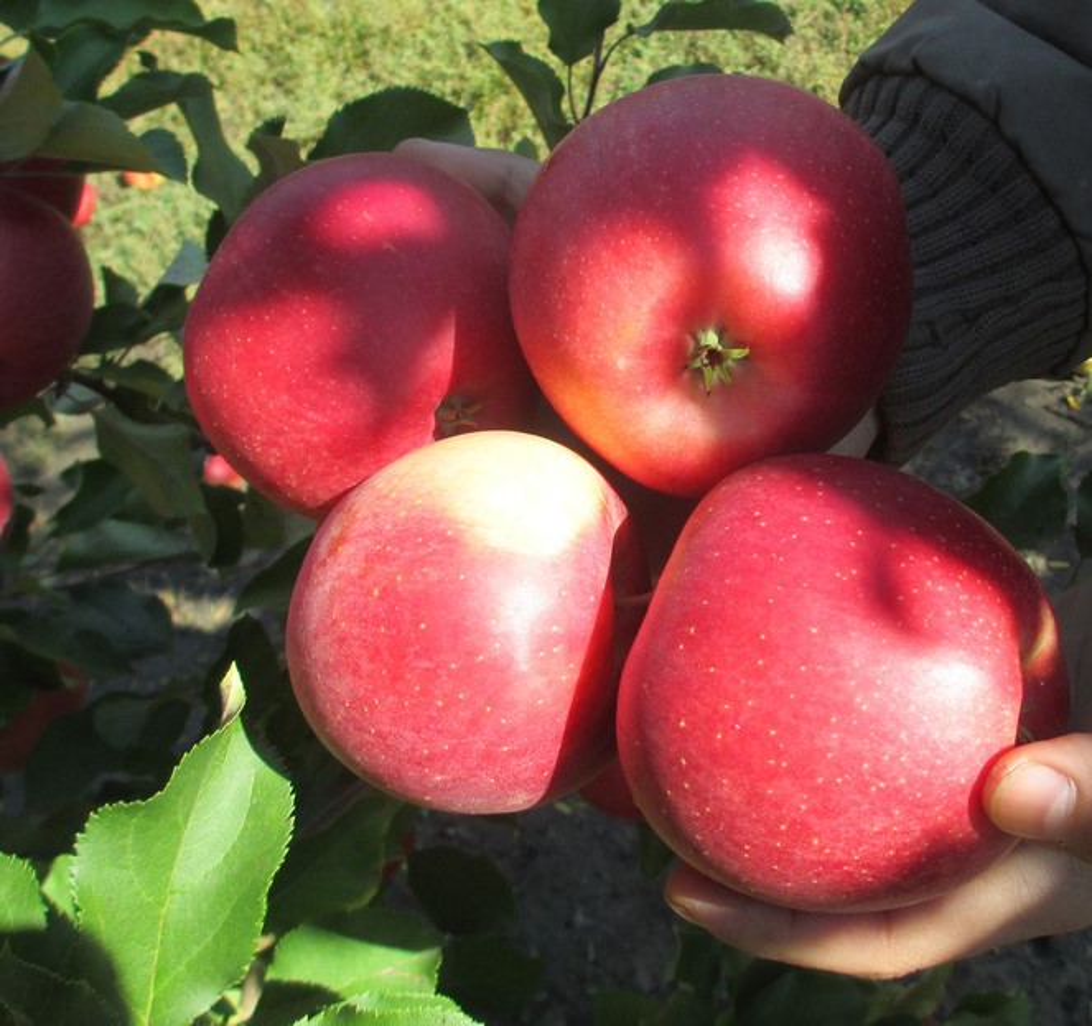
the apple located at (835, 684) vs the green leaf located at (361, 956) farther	green leaf
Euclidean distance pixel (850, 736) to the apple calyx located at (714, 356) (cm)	7.9
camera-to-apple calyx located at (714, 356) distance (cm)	33.5
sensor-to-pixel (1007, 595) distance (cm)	31.9
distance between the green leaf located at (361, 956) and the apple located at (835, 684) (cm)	14.2
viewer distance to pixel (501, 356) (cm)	37.1
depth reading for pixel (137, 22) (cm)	45.0
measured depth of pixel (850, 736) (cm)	30.4
